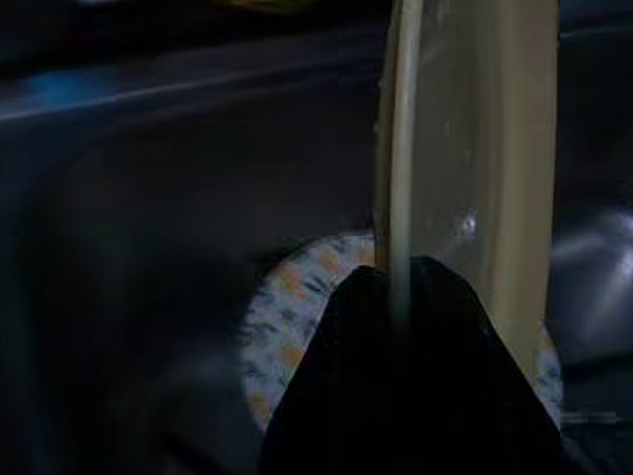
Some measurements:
distance from the spot at pixel (517, 146) to the plate at (469, 52) - 46 mm
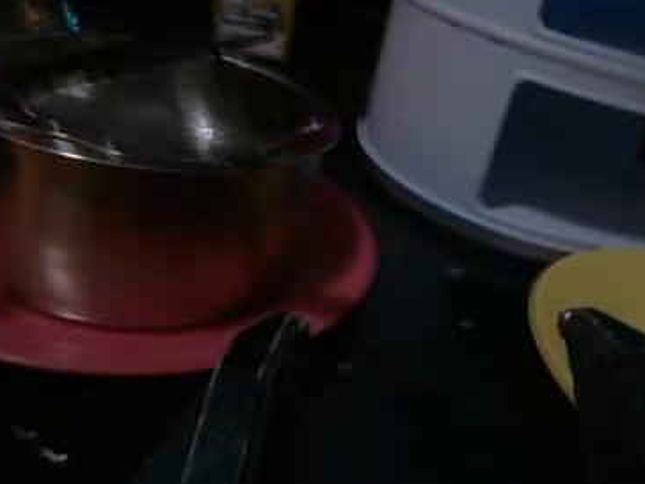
distance from the spot at pixel (9, 331) to the metal pot at (143, 200) - 60 mm
